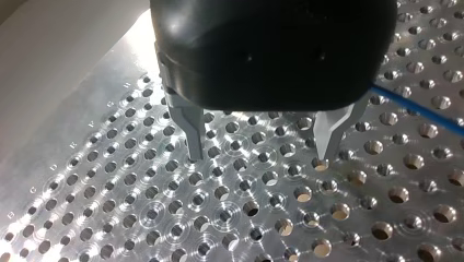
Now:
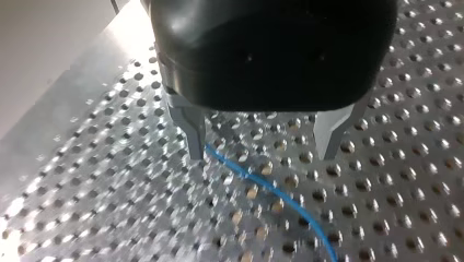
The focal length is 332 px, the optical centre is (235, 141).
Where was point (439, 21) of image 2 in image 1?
out of view
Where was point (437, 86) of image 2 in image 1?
out of view
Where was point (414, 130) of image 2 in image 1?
out of view
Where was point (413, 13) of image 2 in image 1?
out of view
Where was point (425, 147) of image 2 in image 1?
out of view
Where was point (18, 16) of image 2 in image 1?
[55, 20]
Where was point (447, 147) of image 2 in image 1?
out of view
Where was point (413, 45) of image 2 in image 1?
out of view
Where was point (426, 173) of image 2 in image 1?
out of view
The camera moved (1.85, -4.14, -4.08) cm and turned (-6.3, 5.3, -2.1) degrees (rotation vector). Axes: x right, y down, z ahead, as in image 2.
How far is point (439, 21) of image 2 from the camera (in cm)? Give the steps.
Same point in image 1: out of view, so can't triangulate
Depth ≈ 25.7 cm
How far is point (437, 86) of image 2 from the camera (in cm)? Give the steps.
Same point in image 1: out of view, so can't triangulate
Depth ≈ 23.3 cm
